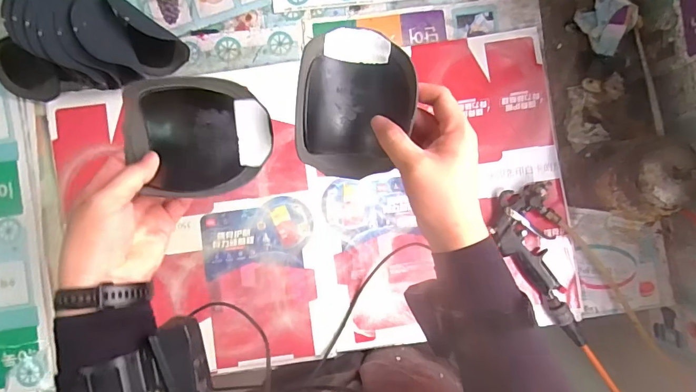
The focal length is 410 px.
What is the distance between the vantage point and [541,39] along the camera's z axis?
70.1 centimetres

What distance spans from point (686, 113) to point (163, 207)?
2.450ft

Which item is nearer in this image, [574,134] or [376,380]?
[376,380]

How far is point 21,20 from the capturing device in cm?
57.6

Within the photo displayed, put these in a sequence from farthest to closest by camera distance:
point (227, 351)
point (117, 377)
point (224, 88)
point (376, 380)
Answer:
point (227, 351) → point (376, 380) → point (224, 88) → point (117, 377)

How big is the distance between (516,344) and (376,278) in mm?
345

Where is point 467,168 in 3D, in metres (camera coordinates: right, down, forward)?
(0.099, -0.023, 0.343)

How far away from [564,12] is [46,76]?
33.62 inches

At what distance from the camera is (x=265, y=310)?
0.655 metres

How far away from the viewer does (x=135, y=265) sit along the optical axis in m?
0.344

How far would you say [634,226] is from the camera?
2.167ft

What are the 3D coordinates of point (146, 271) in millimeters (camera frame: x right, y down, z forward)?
(-171, 64, 352)

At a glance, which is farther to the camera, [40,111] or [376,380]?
[40,111]

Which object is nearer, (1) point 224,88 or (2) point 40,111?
(1) point 224,88

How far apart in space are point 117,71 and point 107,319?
435mm

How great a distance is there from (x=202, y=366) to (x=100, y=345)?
0.078 m

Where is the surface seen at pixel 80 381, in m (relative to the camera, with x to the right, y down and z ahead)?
(-0.197, 0.137, 0.307)

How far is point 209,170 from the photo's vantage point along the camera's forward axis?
1.293ft

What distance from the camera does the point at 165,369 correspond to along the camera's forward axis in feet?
1.070

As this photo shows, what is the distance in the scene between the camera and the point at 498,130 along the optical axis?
2.231ft

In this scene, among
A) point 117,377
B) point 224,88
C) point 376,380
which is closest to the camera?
point 117,377

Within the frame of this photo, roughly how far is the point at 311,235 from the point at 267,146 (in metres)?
0.291

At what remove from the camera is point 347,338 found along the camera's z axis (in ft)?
2.139
